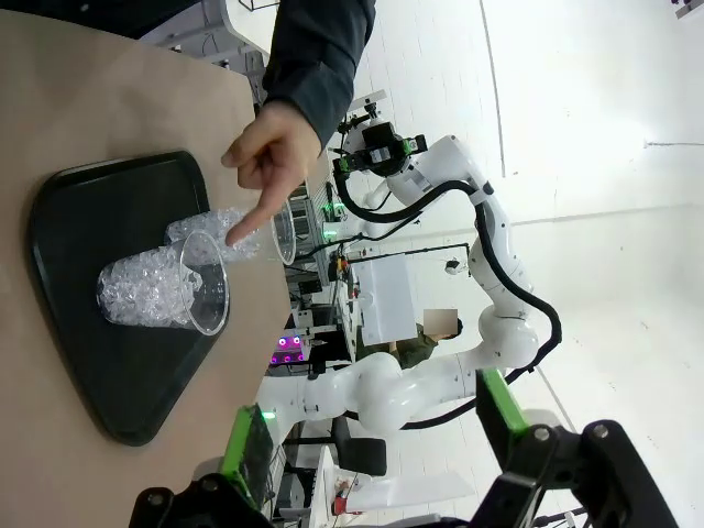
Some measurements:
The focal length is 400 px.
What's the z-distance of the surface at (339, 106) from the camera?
about 42.2 cm
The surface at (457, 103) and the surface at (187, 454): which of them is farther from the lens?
the surface at (457, 103)
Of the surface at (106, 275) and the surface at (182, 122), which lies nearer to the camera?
the surface at (106, 275)
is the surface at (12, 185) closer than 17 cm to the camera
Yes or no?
no
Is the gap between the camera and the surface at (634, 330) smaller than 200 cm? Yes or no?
no
